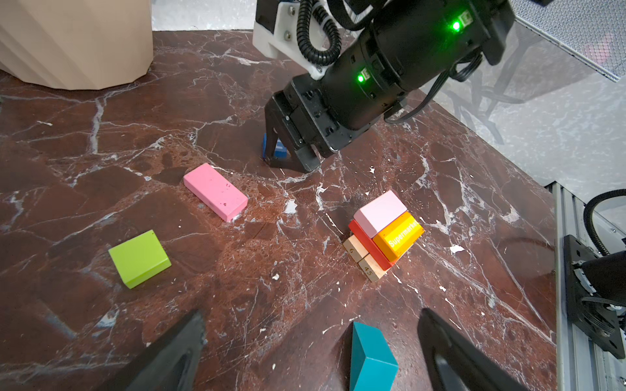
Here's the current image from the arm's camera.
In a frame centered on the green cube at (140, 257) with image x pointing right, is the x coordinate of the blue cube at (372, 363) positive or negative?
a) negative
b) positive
b
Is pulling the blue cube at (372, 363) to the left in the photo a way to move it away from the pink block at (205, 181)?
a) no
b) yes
a
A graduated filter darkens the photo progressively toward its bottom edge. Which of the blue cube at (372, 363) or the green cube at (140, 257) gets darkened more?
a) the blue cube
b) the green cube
a
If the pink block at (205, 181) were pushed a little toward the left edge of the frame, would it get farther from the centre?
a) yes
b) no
a
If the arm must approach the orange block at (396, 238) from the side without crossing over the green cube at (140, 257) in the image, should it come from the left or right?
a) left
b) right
b
